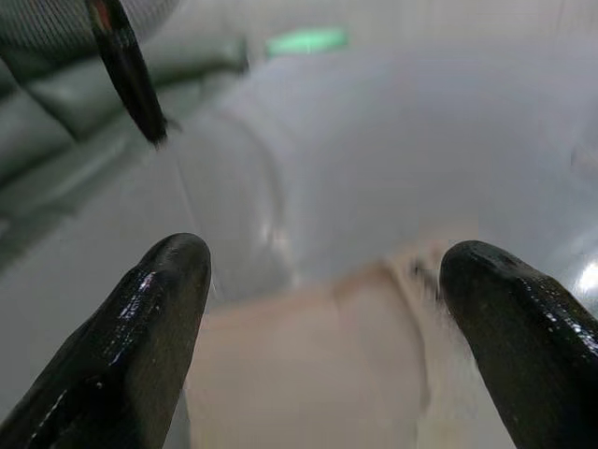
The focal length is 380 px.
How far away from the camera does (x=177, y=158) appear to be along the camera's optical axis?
14.60 inches

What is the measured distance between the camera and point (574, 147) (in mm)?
285

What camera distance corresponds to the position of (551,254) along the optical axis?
0.200 metres

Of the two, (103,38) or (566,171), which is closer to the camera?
(566,171)

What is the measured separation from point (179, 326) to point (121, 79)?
0.669 metres

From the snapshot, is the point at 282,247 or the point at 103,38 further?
the point at 103,38

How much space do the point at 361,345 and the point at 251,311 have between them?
60mm

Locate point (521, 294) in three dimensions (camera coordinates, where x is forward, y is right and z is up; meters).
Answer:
(0.071, 0.042, -0.013)

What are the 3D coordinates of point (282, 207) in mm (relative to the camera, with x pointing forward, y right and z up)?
(276, -13, 12)

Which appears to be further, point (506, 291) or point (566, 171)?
point (566, 171)

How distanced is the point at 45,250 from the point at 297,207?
185 mm

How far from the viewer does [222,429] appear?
0.484ft

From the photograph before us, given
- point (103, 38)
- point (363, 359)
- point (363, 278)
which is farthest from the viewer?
point (103, 38)

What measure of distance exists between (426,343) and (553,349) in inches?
4.27

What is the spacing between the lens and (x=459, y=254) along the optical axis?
95 millimetres

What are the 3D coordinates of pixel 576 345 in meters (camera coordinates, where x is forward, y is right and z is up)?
(0.061, 0.045, -0.020)

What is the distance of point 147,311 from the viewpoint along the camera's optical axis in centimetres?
6.7

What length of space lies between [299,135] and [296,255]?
183 millimetres

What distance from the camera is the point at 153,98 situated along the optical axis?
672mm

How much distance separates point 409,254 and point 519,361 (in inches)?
5.56

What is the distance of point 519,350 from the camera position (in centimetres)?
7.1

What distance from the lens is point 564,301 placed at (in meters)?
0.068

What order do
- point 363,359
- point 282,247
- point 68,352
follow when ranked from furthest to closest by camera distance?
1. point 282,247
2. point 363,359
3. point 68,352
